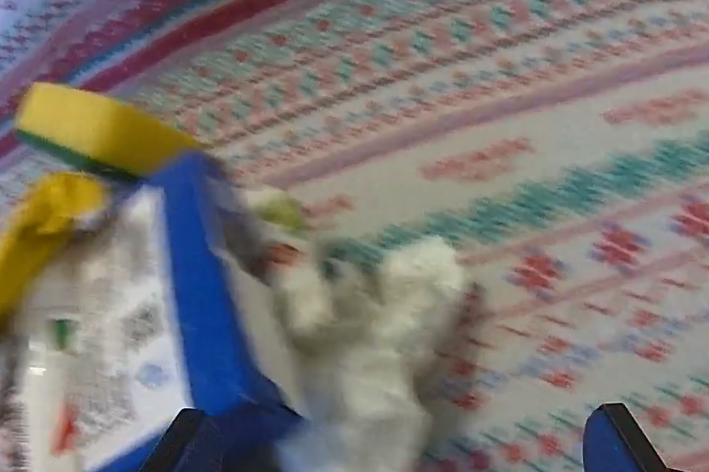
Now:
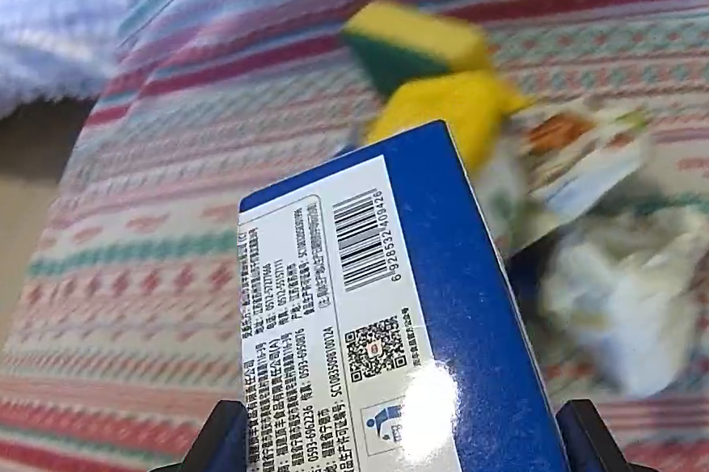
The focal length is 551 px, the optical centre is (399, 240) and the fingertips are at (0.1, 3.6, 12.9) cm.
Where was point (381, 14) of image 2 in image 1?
[37, 99]
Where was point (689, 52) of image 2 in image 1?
[433, 12]
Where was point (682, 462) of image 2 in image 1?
out of view
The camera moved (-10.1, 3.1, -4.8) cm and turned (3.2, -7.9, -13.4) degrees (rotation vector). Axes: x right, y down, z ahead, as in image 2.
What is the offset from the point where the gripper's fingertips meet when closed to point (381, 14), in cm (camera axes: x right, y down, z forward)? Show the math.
In image 1: (37, 99)
Lens distortion: too large to triangulate
Depth ≈ 28.3 cm
Right of the camera ≈ -1.0 cm
Down from the camera ≈ -12.4 cm
Offset = (right, down, depth) - fingertips = (-1.0, -12.4, 28.3) - (0.1, 3.6, 12.9) = (-1.1, -16.0, 15.4) cm
Would the fingertips close on that exact spot? no
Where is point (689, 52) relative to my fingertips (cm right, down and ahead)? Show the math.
In image 1: (433, 12)
Lens distortion: too large to triangulate
Depth ≈ 27.1 cm
Right of the camera ≈ 16.6 cm
Down from the camera ≈ -10.7 cm
Offset = (right, down, depth) - fingertips = (16.6, -10.7, 27.1) - (0.1, 3.6, 12.9) = (16.5, -14.3, 14.2) cm
Would the fingertips close on that exact spot? no
